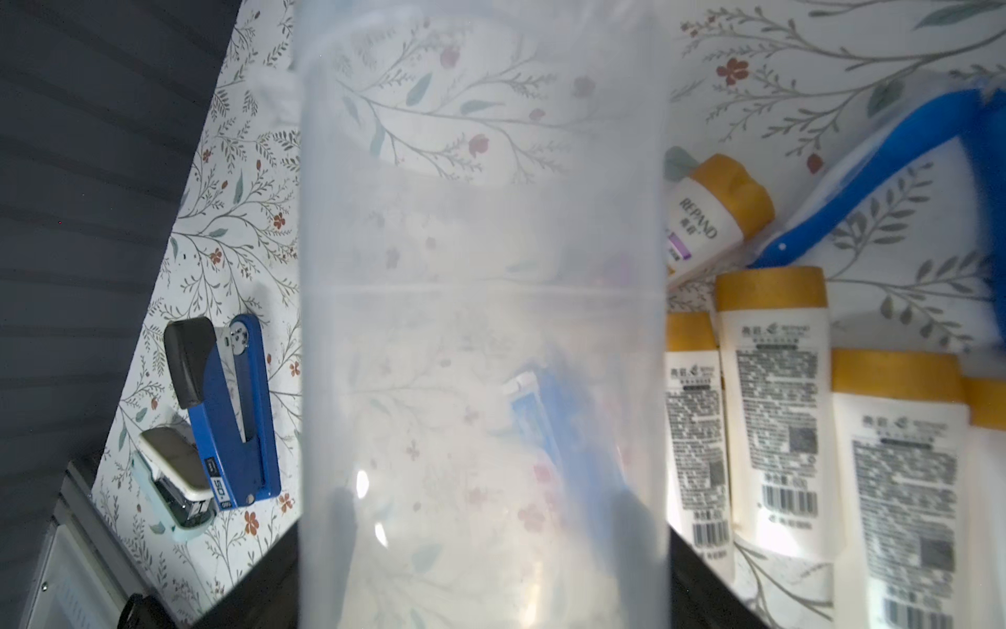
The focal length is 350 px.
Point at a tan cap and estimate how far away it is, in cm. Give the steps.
Pixel: (721, 175)
Endpoints: (706, 159), (764, 226)
Span in the image = sqrt((764 - 706)**2 + (226 - 159)**2) = 89 px
True span ~ 4.2 cm
Distance from the camera = focal length * true span / span in the image = 350 * 4.2 / 89 = 16.5 cm
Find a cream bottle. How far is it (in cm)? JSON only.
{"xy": [770, 302], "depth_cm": 16.4}
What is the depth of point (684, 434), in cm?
17.7
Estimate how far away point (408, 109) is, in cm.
27.0
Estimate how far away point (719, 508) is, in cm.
17.3
